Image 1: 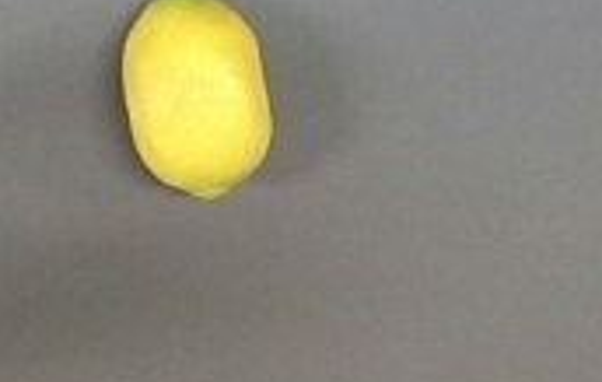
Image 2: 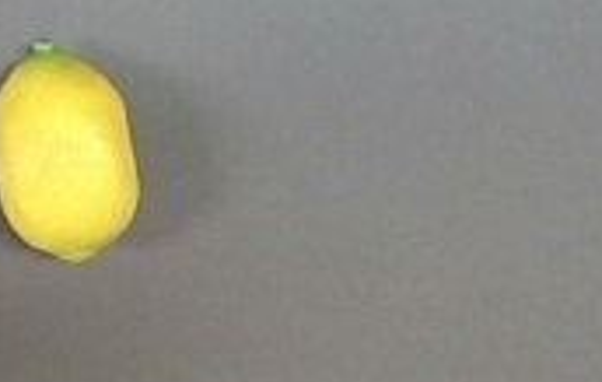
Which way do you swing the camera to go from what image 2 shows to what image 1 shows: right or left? left
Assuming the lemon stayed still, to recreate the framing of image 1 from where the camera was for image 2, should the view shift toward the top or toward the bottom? toward the bottom
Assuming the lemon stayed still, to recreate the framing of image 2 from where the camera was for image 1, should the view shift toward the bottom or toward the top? toward the top
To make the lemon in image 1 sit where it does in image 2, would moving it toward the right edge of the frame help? no
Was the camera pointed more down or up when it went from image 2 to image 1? down
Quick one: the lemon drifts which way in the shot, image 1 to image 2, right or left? left
